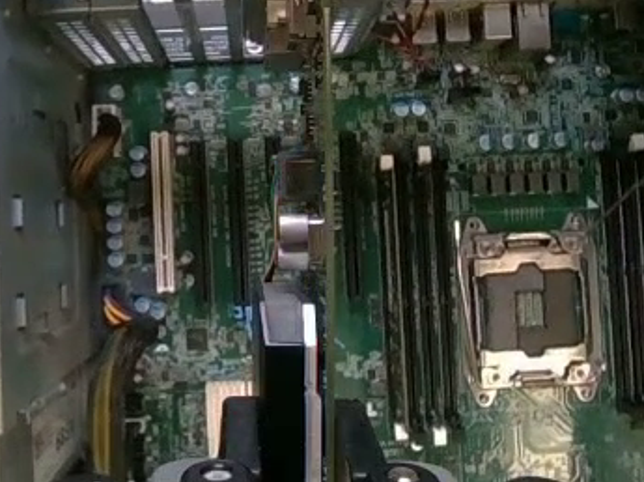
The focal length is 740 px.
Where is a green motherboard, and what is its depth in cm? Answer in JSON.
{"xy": [525, 129], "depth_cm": 40.4}
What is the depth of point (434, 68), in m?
0.403
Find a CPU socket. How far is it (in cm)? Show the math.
Location: (529, 284)
Endpoints: (525, 232), (536, 385)
Apparent span = √((536 − 525)² + (385 − 232)²) = 153 px
True span ≈ 8.3 cm
Depth = focal length × true span ÷ apparent span = 740 × 8.3 ÷ 153 = 40.1 cm
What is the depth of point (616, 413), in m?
0.397
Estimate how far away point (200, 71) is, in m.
0.407
